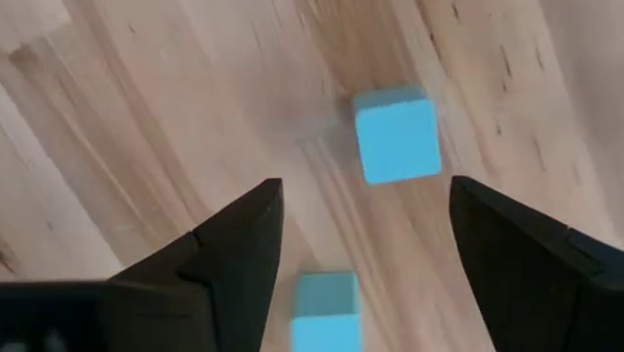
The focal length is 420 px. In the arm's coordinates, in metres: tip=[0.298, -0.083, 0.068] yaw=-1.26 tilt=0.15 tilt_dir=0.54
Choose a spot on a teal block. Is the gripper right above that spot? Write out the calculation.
Teal block: pixel (394, 112)
Spot straight below the gripper: (365, 146)
Error right in the picture: about 0.010 m
Error up in the picture: about 0.012 m
Picture right, in the arm's axes = (cos(yaw), sin(yaw)) = (cos(-1.26), sin(-1.26)) = (0.306, -0.952)
Picture up, in the arm's axes = (-sin(yaw), cos(yaw)) = (0.952, 0.306)
Move = error right * picture right + error up * picture up = 0.010 * (0.306, -0.952) + 0.012 * (0.952, 0.306) = (0.014, -0.006) m
New position = tip + move = (0.298, -0.083) + (0.014, -0.006) = (0.312, -0.089) m
Distance to move = sqrt(0.014^2 + (-0.006)^2) = 0.015 m
Lined up (within 0.02 m)? 0.015 < 0.02, so yes
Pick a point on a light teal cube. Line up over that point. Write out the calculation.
Light teal cube: pixel (326, 329)
Spot straight below the gripper: (365, 146)
Error right in the picture: about -0.016 m
Error up in the picture: about -0.082 m
Picture right, in the arm's axes = (cos(yaw), sin(yaw)) = (cos(-1.26), sin(-1.26)) = (0.306, -0.952)
Picture up, in the arm's axes = (-sin(yaw), cos(yaw)) = (0.952, 0.306)
Move = error right * picture right + error up * picture up = -0.016 * (0.306, -0.952) + (-0.082) * (0.952, 0.306) = (-0.083, -0.010) m
New position = tip + move = (0.298, -0.083) + (-0.083, -0.010) = (0.215, -0.093) m
Distance to move = sqrt((-0.083)^2 + (-0.010)^2) = 0.084 m
Lined up before the move (within 0.02 m)? 0.084 >= 0.02, so no
